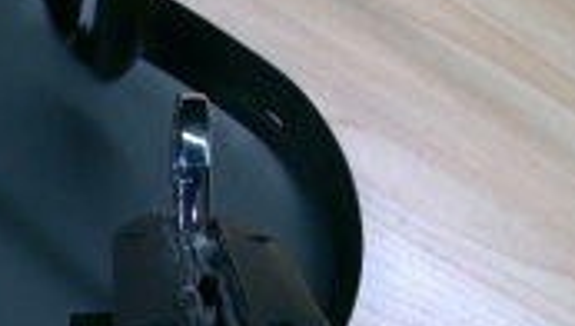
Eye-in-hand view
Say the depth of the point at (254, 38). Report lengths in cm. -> The point at (254, 38) sits about 30.3 centimeters away.
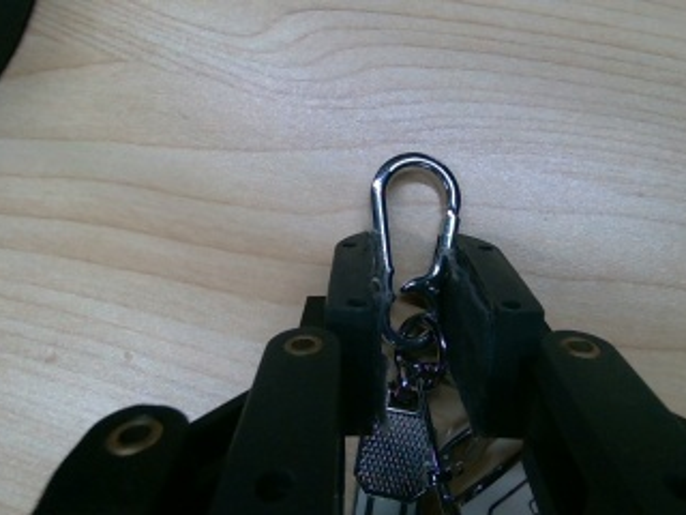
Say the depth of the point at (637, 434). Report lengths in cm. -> The point at (637, 434) sits about 5.1 centimeters away.
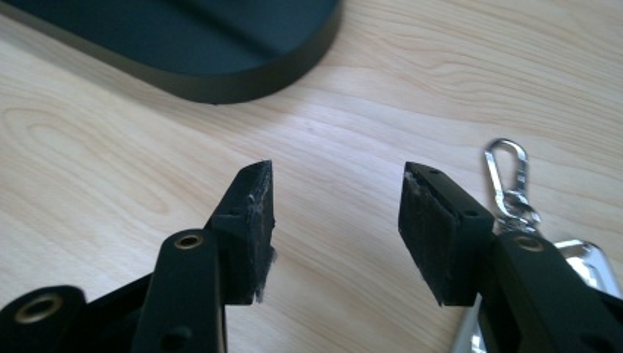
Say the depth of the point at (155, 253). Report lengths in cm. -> The point at (155, 253) sits about 16.8 centimeters away.
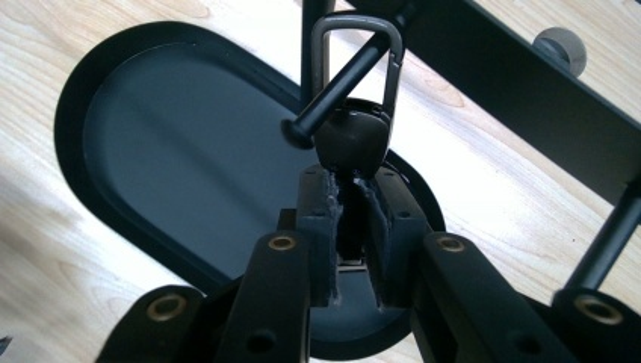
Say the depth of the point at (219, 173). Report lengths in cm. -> The point at (219, 173) sits about 25.2 centimeters away.
